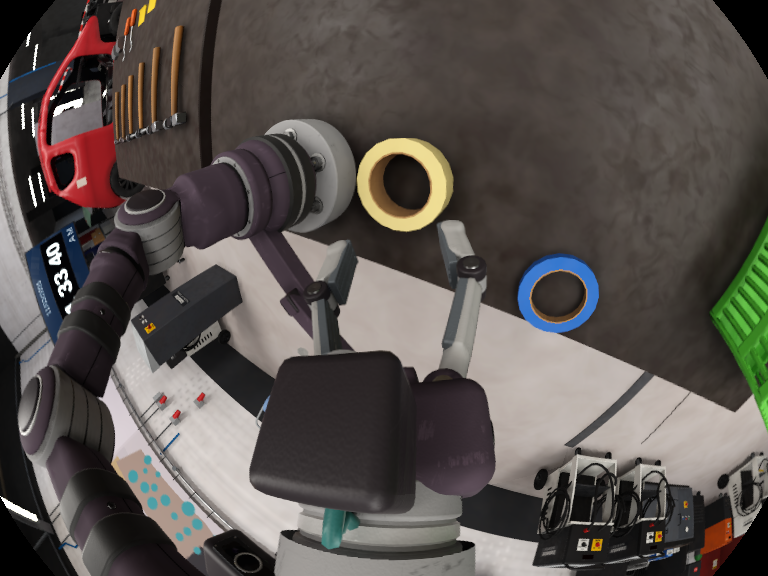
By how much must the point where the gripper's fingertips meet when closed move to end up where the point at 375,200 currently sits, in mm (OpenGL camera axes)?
(-16, 92, -181)

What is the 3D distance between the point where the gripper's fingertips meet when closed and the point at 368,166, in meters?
0.206

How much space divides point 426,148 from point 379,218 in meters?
0.105

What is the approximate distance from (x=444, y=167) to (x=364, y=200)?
0.107m

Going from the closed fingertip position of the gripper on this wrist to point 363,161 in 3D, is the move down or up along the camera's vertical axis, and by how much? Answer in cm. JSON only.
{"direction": "up", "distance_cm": 13.5}

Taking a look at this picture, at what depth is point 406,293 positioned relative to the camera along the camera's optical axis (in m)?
1.481

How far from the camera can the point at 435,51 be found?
21.0 centimetres

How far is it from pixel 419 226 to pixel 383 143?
0.106 m

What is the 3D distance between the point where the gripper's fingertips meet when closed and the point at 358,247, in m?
0.281

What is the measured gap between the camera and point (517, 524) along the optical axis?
6.044 ft

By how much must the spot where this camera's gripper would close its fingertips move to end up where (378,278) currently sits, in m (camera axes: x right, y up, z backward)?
(-0.037, 0.040, -1.390)

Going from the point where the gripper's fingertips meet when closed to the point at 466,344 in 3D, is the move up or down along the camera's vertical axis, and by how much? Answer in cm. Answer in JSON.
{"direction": "down", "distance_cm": 3.2}

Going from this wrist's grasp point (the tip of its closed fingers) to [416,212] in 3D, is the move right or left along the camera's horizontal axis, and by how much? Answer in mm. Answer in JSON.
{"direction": "right", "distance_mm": 34}

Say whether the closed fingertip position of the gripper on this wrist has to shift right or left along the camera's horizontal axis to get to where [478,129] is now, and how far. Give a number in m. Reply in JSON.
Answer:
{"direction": "right", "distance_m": 0.100}

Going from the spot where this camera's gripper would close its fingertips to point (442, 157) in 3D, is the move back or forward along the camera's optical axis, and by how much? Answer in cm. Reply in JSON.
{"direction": "forward", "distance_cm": 14.1}

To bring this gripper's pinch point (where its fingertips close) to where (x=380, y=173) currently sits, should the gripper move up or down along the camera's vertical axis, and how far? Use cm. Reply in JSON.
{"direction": "up", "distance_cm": 13.0}

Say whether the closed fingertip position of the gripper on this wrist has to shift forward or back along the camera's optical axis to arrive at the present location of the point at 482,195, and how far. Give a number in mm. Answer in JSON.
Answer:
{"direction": "forward", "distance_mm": 153}

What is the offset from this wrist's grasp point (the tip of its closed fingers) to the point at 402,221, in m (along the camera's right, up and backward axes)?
(0.017, 0.064, -0.178)

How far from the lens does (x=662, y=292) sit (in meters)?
0.207

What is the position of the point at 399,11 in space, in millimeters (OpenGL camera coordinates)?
(19, 334, -191)
